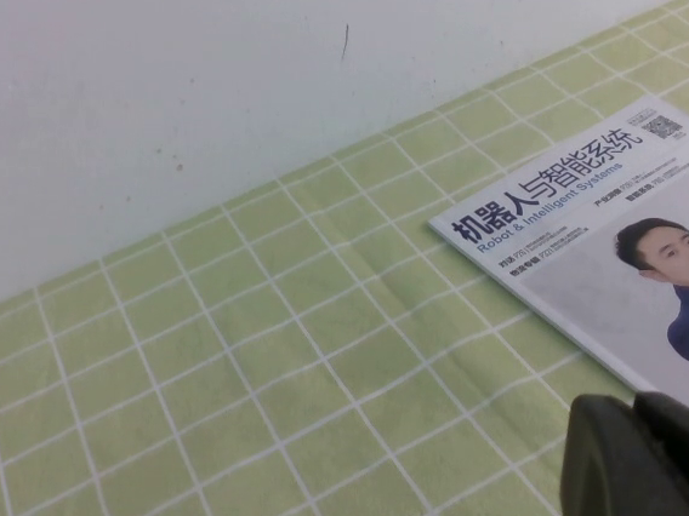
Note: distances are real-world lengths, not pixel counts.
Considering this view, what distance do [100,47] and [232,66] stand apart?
0.299ft

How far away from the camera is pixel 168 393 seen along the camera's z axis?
0.453 meters

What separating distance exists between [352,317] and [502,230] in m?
0.124

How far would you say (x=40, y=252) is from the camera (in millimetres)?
523

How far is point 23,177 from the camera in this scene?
1.579ft

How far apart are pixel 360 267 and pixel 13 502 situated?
255 mm

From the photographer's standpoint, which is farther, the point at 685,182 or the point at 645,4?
the point at 645,4

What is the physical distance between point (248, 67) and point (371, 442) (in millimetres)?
273

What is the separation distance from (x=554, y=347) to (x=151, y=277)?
282 millimetres

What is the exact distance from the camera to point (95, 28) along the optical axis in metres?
0.444

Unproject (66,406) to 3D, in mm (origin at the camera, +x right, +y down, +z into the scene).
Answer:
(-173, 93, 456)

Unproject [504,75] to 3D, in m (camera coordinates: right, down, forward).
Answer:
(0.139, -0.159, 0.645)

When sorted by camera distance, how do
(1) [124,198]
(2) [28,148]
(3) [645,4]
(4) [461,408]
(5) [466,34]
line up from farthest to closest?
(3) [645,4] > (5) [466,34] > (1) [124,198] > (2) [28,148] > (4) [461,408]

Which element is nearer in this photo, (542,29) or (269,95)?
(269,95)

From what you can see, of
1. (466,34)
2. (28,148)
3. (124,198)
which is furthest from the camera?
(466,34)

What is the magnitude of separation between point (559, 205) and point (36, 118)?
1.158ft

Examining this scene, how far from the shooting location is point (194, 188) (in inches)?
21.86

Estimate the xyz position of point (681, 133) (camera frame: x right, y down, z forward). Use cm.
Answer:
(25.2, -9.3, 55.8)

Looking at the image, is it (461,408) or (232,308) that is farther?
(232,308)

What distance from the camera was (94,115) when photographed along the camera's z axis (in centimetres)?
47.9

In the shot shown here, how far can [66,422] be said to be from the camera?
17.64 inches

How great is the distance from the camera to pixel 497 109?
0.614 m

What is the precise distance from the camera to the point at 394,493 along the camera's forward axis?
0.385m
